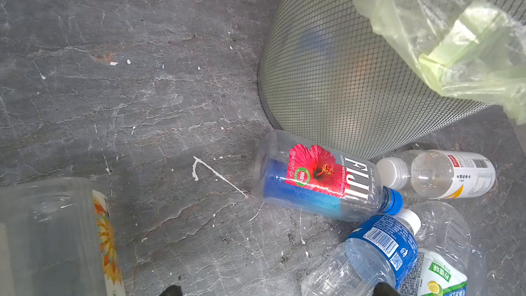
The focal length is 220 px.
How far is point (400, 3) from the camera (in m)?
0.116
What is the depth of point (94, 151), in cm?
20.6
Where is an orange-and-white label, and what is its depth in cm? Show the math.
Location: (474, 171)
Opposite edges: (464, 152), (466, 197)
Apparent size = √((466 - 464)² + (197 - 152)²) = 45 px
True size ≈ 6.0 cm
Distance from the camera = focal length × true size / apparent size = 220 × 6.0 / 45 = 29.3 cm
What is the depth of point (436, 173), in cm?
29.5
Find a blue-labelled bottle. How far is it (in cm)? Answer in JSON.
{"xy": [376, 257], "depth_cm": 21.3}
